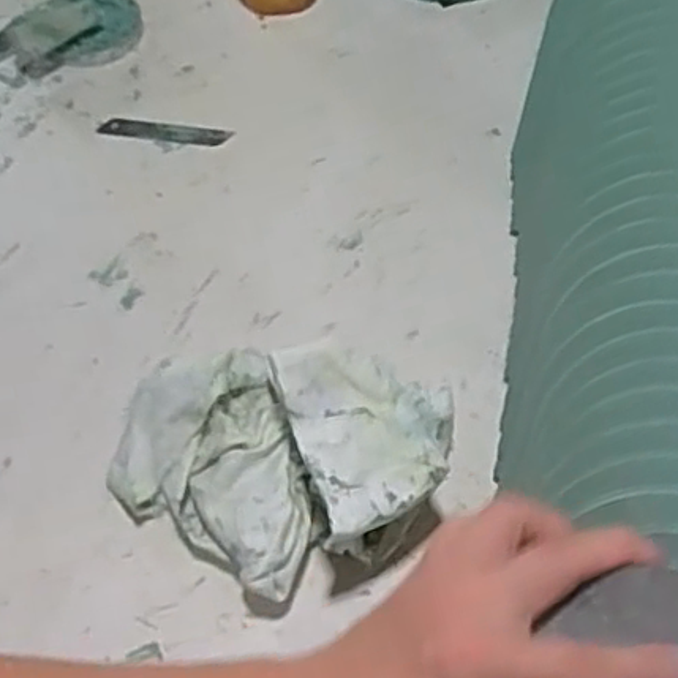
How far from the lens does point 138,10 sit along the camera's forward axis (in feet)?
2.629

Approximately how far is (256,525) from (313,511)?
1.40 inches

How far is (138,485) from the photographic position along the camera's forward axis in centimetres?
54.5

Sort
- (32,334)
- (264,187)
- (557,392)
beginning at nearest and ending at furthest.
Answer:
(557,392), (32,334), (264,187)

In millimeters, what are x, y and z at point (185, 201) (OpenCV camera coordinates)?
(-109, -100, 703)

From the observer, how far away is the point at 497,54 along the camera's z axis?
74.7cm

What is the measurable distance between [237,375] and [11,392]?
160 millimetres

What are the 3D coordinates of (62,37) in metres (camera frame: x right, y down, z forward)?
(-0.213, -0.238, 0.776)

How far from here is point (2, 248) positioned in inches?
27.07

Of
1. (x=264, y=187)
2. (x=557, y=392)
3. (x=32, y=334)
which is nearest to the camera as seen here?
(x=557, y=392)

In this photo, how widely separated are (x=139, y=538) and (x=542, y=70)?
414 millimetres

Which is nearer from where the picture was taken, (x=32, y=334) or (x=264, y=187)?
(x=32, y=334)

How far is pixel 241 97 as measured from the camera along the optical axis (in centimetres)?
75.7

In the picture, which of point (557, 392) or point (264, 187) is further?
point (264, 187)

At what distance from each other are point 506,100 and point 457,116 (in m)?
0.040

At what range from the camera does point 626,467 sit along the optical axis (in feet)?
1.312

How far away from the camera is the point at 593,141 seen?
1.764 feet

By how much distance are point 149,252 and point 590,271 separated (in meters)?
0.331

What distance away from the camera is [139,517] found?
0.550 m

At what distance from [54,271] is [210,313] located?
0.379ft

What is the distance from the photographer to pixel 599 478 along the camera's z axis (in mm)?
403

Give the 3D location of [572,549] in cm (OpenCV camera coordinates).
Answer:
(9.2, 8.3, 34.6)

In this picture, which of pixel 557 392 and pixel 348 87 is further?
pixel 348 87
